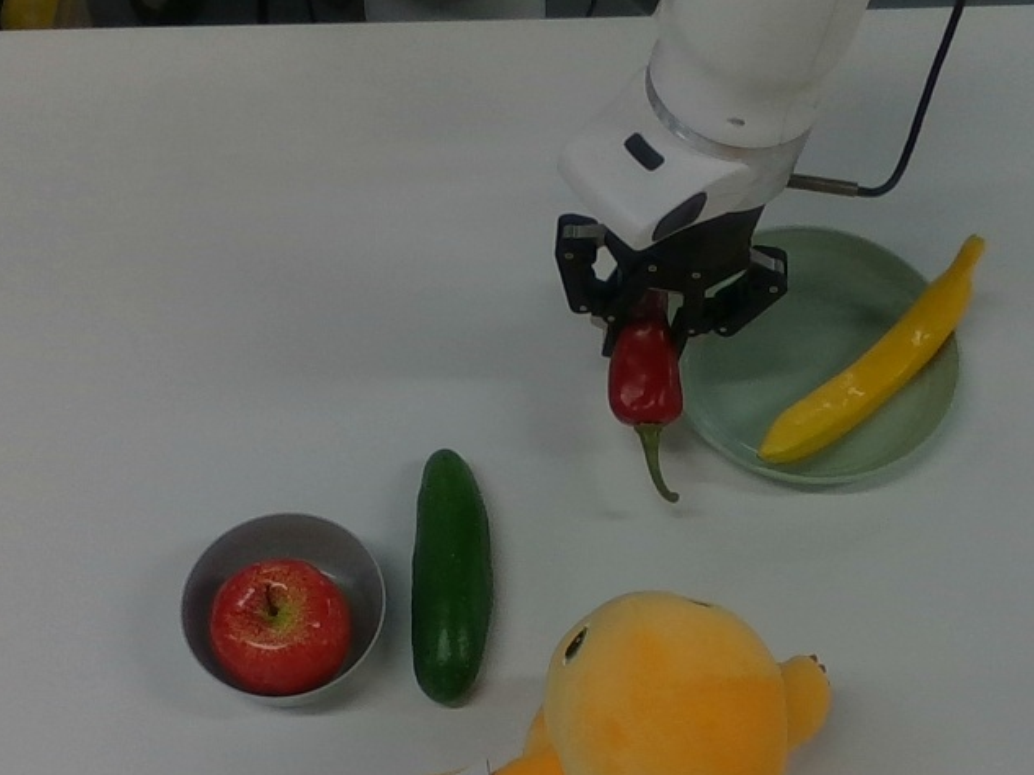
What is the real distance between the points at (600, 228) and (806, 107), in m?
0.160
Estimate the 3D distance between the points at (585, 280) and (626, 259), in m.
0.029
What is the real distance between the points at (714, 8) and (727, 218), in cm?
13.3
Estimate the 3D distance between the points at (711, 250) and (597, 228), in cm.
7.7
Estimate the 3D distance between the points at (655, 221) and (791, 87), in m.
0.087
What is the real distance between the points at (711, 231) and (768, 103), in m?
0.095
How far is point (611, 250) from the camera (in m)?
0.820
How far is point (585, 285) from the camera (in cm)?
84.6
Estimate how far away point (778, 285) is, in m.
0.834
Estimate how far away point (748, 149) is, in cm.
70.1
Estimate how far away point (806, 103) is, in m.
0.693
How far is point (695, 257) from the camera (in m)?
0.781
